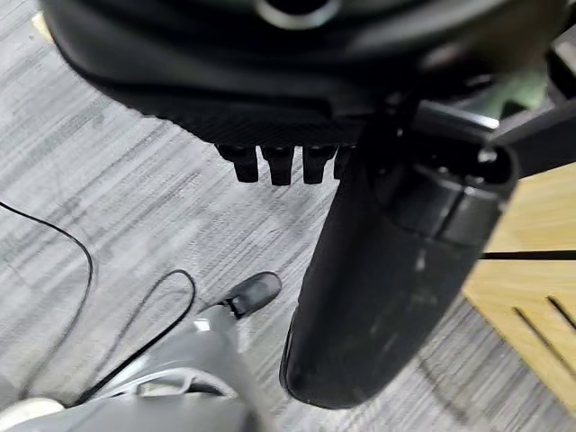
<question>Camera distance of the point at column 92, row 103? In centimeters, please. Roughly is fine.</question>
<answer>63 cm</answer>
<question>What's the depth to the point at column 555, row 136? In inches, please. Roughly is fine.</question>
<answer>9 in</answer>
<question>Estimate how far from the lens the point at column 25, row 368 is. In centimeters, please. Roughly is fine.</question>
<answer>54 cm</answer>
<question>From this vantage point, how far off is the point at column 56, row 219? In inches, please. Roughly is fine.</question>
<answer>23 in</answer>
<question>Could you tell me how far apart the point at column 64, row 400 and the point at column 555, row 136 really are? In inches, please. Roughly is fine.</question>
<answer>35 in</answer>
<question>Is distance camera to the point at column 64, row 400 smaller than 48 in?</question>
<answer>yes</answer>
